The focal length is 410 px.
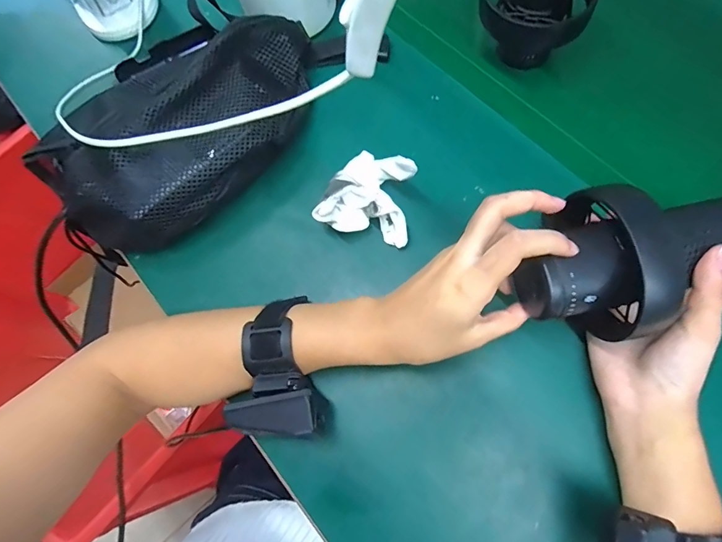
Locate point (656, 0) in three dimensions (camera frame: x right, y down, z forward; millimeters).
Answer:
(442, -403, 573)

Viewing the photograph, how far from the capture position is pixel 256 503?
40.0 centimetres

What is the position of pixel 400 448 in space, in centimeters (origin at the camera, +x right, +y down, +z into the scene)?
(3.1, 13.5, 30.8)

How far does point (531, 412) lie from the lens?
0.961 feet

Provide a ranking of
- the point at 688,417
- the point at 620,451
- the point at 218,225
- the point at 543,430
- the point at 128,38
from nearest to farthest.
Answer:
the point at 688,417 < the point at 620,451 < the point at 543,430 < the point at 218,225 < the point at 128,38

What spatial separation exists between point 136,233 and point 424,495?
312mm

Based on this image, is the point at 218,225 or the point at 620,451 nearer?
the point at 620,451

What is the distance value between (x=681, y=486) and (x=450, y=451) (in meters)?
0.144

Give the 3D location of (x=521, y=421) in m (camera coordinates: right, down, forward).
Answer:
(0.120, 0.112, 0.294)

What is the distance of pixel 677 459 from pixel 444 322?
6.35 inches

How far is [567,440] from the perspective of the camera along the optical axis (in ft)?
0.920

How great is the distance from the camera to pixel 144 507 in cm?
59.4

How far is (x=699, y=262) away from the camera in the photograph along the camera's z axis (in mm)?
226

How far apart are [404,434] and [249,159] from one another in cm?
26.0

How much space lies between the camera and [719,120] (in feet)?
1.144

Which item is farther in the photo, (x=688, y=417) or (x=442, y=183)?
(x=442, y=183)

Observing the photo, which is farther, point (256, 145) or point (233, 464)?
point (233, 464)

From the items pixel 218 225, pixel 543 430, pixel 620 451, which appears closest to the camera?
pixel 620 451

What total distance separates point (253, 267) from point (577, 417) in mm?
290

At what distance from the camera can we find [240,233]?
379mm

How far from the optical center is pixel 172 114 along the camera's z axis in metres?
0.349

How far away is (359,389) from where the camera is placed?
1.040ft

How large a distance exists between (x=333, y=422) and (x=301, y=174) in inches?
8.89
